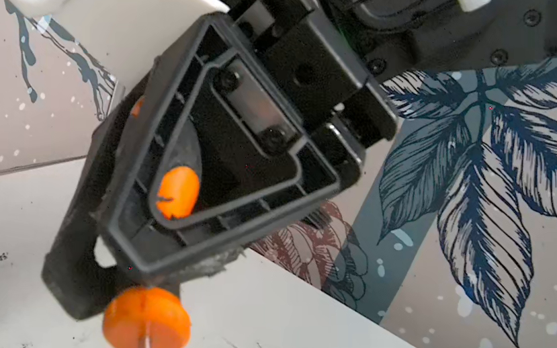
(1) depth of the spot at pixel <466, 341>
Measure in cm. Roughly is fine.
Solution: 71 cm.
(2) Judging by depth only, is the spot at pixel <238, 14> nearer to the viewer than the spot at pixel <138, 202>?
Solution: Nope.
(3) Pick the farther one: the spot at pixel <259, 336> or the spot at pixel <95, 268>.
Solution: The spot at pixel <259, 336>.
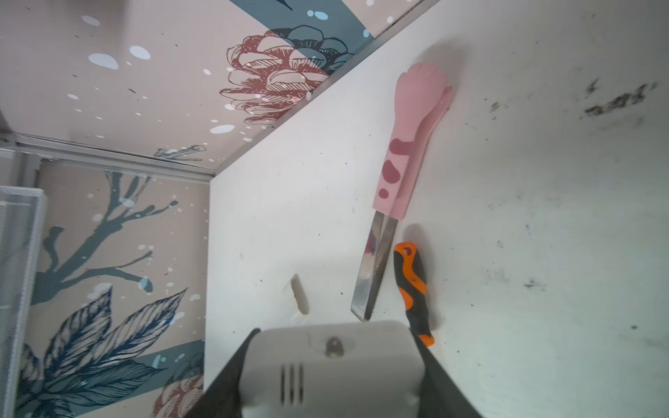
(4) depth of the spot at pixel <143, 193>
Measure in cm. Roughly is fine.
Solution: 64 cm.
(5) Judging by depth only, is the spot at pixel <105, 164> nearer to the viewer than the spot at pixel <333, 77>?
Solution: Nope.
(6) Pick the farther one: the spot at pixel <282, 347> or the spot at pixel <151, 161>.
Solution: The spot at pixel <151, 161>.
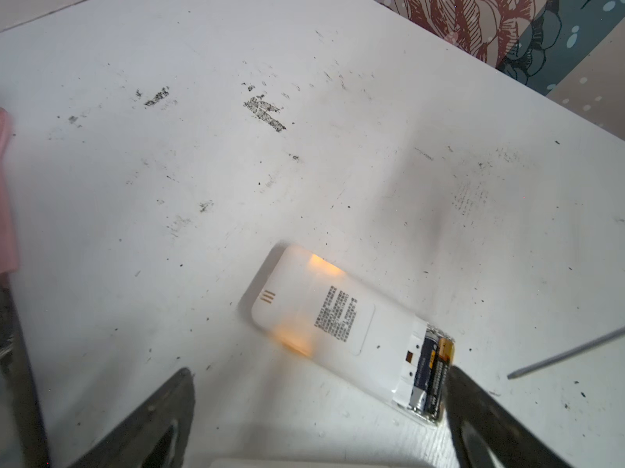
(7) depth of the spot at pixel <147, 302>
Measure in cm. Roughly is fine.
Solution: 16 cm.
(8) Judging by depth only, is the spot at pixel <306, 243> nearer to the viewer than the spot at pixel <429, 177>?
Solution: Yep.
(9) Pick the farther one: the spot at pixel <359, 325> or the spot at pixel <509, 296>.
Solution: The spot at pixel <509, 296>.
